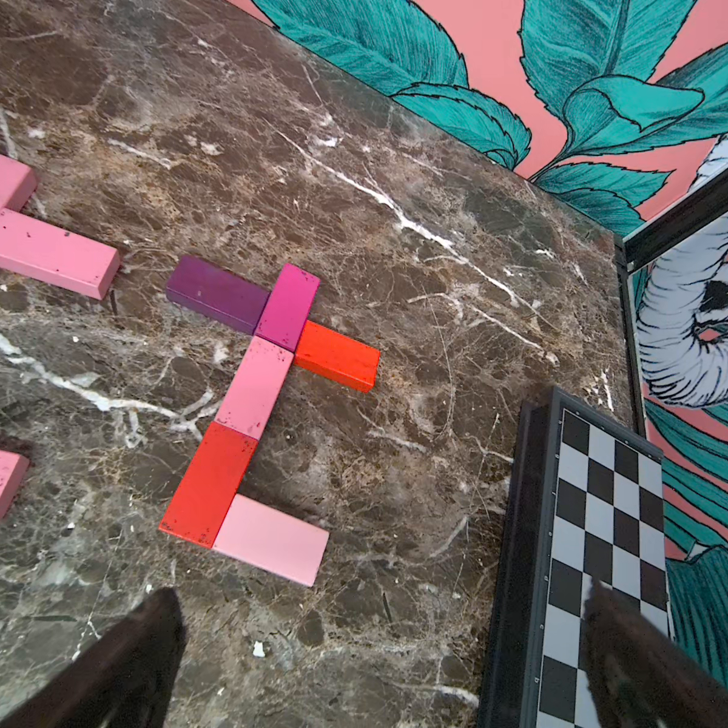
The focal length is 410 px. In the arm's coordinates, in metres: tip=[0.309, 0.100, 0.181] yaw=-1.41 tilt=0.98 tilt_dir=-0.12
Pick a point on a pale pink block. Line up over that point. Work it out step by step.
Pale pink block: pixel (270, 539)
Where the gripper would land: (270, 596)
Gap right in the picture: about -0.006 m
Gap up in the picture: about 0.028 m
Picture right, in the arm's axes = (cos(yaw), sin(yaw)) = (cos(-1.41), sin(-1.41)) = (0.160, -0.987)
Picture up, in the arm's axes = (-sin(yaw), cos(yaw)) = (0.987, 0.160)
Move = gap right * picture right + gap up * picture up = -0.006 * (0.160, -0.987) + 0.028 * (0.987, 0.160) = (0.027, 0.010) m
Target = tip + move = (0.309, 0.100) + (0.027, 0.010) = (0.336, 0.110) m
Distance to move = sqrt(0.027^2 + 0.010^2) = 0.029 m
Lined up to begin with (within 0.02 m)? 0.029 >= 0.02, so no
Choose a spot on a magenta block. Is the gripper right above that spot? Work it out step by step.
Magenta block: pixel (290, 301)
Where the gripper would land: (270, 596)
Gap right in the picture: about -0.012 m (measured parallel to the ground, though from here the point appears right of the landing spot)
Gap up in the picture: about 0.176 m
Picture right, in the arm's axes = (cos(yaw), sin(yaw)) = (cos(-1.41), sin(-1.41)) = (0.160, -0.987)
Picture up, in the arm's axes = (-sin(yaw), cos(yaw)) = (0.987, 0.160)
Move = gap right * picture right + gap up * picture up = -0.012 * (0.160, -0.987) + 0.176 * (0.987, 0.160) = (0.172, 0.040) m
Target = tip + move = (0.309, 0.100) + (0.172, 0.040) = (0.481, 0.140) m
Distance to move = sqrt(0.172^2 + 0.040^2) = 0.177 m
Lined up (within 0.02 m)? 0.177 >= 0.02, so no
